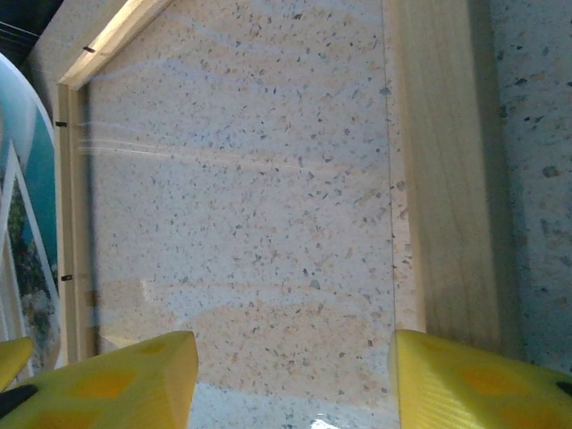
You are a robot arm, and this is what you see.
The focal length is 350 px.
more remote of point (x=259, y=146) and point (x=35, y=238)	point (x=35, y=238)
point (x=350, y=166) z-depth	13.7cm
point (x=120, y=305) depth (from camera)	28.1cm
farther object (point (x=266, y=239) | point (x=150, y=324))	point (x=150, y=324)
